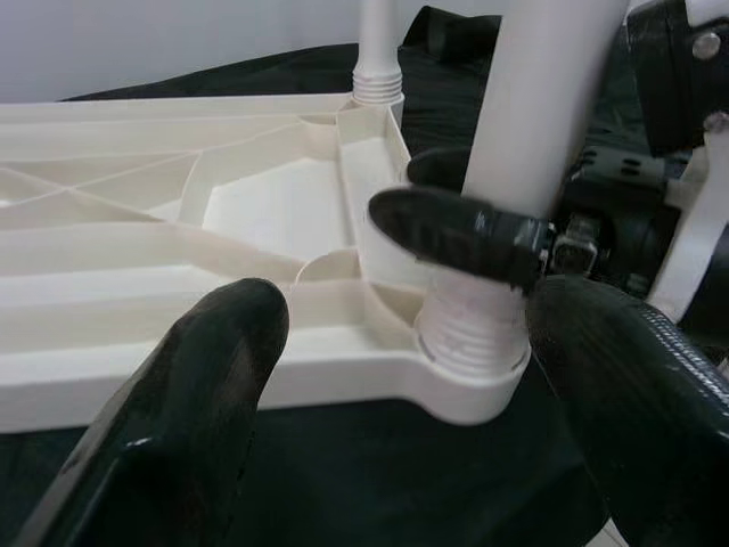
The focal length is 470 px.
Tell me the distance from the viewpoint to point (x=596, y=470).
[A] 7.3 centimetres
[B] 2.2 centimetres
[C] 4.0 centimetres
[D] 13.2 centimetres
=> [A] 7.3 centimetres
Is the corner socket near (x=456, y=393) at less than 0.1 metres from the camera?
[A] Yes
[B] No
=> [B] No
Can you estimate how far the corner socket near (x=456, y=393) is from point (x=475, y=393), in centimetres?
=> 0.8 centimetres.
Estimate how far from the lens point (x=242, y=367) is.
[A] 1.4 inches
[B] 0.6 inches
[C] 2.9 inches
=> [C] 2.9 inches
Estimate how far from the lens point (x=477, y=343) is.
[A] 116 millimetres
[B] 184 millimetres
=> [B] 184 millimetres
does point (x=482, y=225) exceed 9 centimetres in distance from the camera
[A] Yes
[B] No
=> [A] Yes
